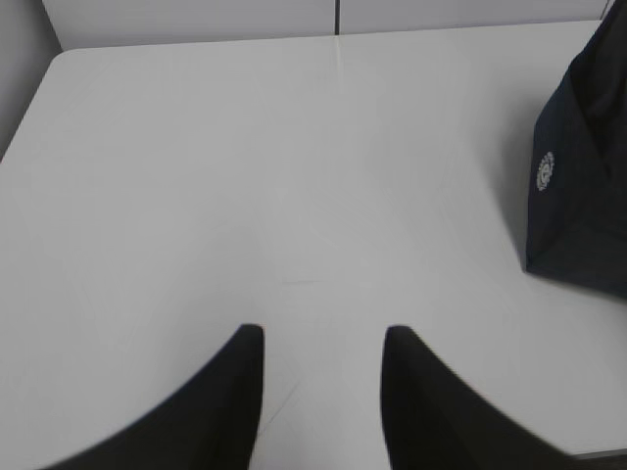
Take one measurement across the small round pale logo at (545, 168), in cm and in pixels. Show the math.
True size ≈ 3.4 cm
Edges: (540, 191), (549, 152)
Size in pixels = √((549 - 540)² + (191 - 152)²) = 40 px
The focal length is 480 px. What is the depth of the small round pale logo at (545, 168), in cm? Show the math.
Distance = focal length × true size / size in pixels = 480 × 3.4 / 40 = 40.8 cm
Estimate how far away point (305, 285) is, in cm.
40.9
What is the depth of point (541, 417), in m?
0.337
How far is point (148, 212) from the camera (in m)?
0.466
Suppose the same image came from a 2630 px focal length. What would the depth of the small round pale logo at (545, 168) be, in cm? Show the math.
Distance = focal length × true size / size in pixels = 2630 × 3.4 / 40 = 223.6 cm
